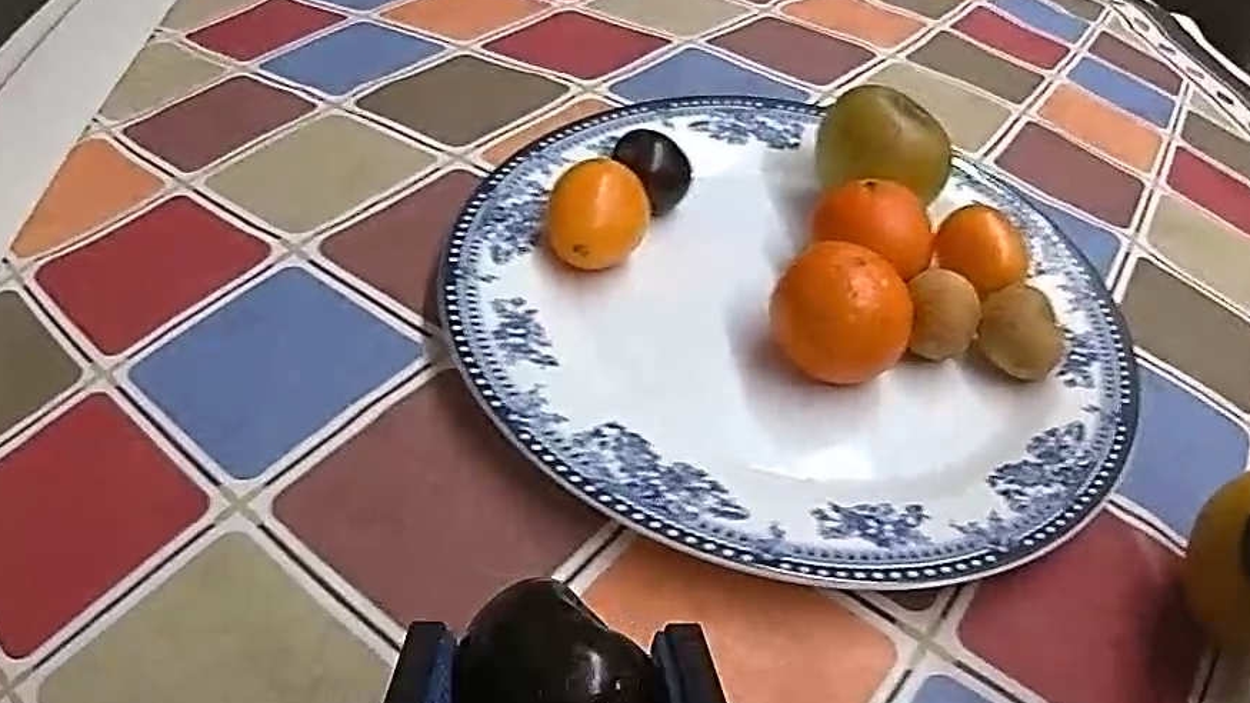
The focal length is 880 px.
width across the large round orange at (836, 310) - 1.5 inches
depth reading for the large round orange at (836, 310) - 8.6 inches
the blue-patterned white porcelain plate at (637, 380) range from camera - 9.3 inches
